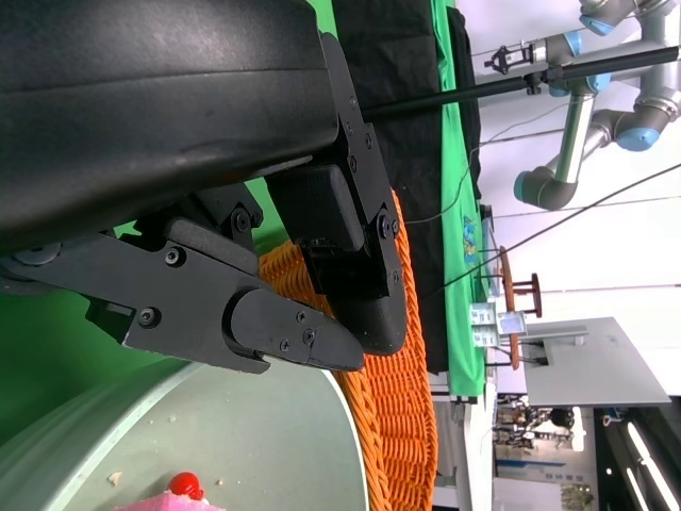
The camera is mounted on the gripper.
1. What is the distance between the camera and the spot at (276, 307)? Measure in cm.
10.2 centimetres
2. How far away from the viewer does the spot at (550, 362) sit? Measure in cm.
134.4 centimetres
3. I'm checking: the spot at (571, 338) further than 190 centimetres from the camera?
no
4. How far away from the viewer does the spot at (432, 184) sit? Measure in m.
0.886 metres
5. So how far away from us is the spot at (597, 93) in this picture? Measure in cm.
121.0 centimetres
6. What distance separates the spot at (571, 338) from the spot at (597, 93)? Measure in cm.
77.8 centimetres
